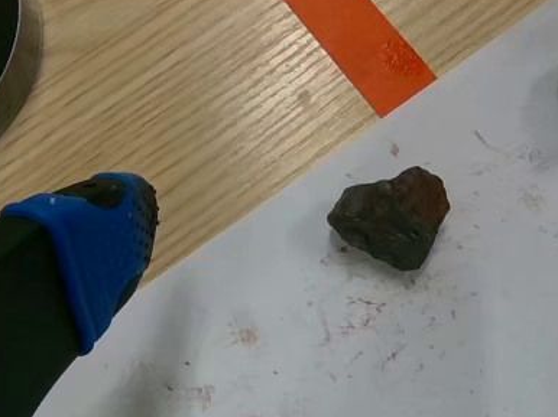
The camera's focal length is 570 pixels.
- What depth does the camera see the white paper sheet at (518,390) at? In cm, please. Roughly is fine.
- That's 14 cm.
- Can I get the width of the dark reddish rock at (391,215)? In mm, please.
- About 24 mm, judging by the image.
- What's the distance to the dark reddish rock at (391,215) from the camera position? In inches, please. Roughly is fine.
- It's roughly 5 in from the lens.
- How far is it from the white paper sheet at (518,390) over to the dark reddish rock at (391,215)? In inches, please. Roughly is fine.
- Looks like 2 in.
